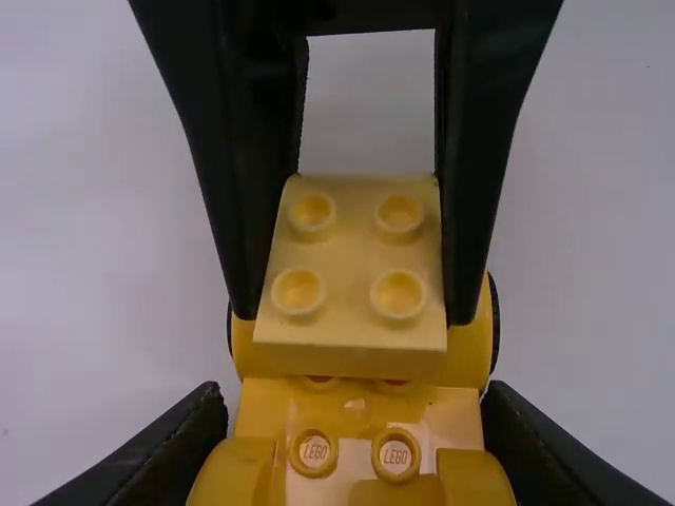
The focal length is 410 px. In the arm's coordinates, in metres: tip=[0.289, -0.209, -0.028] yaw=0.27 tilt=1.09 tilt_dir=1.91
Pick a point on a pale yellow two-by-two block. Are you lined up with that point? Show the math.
Pale yellow two-by-two block: at (349, 248)
Going straight down, the gripper lands at: (348, 406)
Gap right in the image: about 0.005 m
Gap up in the image: about 0.021 m
Image right, in the arm's axes = (cos(yaw), sin(yaw)) = (cos(0.27), sin(0.27)) = (0.964, 0.267)
Image up, in the arm's axes = (-sin(yaw), cos(yaw)) = (-0.267, 0.964)
Move = gap right * image right + gap up * image up = 0.005 * (0.964, 0.267) + 0.021 * (-0.267, 0.964) = (-0.001, 0.022) m
New position = tip + move = (0.289, -0.209) + (-0.001, 0.022) = (0.288, -0.187) m
Length of the move = sqrt((-0.001)^2 + 0.022^2) = 0.022 m
Lined up (within 0.02 m)? 0.022 >= 0.02, so no
